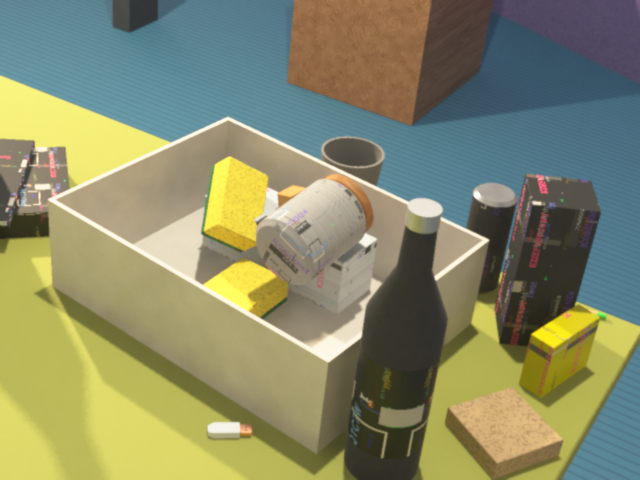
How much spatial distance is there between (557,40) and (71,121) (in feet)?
10.12

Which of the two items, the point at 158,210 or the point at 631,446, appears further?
the point at 631,446

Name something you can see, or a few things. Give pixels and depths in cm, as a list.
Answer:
- jar (314,229): 117.7 cm
- can (492,226): 129.3 cm

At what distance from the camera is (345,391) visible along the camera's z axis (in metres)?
1.09

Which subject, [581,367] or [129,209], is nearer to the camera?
[581,367]

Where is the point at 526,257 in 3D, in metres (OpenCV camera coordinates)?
(0.229, 0.019, 1.204)

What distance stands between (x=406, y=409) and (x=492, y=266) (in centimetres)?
36.6

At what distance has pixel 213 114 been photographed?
355.8cm

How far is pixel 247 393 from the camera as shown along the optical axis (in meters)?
1.13

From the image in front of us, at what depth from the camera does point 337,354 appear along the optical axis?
1.04 meters

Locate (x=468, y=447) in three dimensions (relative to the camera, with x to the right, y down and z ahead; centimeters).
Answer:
(15.3, 21.3, 111.7)

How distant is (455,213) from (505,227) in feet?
6.21

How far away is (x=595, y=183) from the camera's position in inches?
134.38

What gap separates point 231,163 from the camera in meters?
1.30

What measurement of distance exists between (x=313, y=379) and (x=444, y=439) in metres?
0.17

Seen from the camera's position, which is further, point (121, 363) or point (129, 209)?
point (129, 209)

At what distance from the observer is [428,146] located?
3514 millimetres

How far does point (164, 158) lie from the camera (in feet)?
4.42
